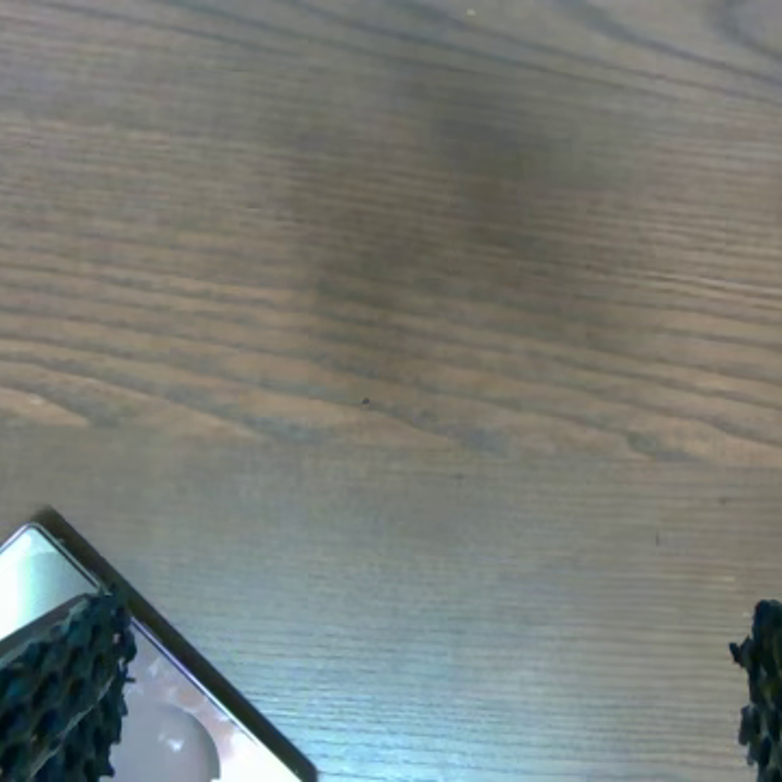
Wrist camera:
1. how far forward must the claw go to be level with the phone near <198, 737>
11.8 cm forward.
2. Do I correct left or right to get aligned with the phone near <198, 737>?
It's left for the phone near <198, 737>.
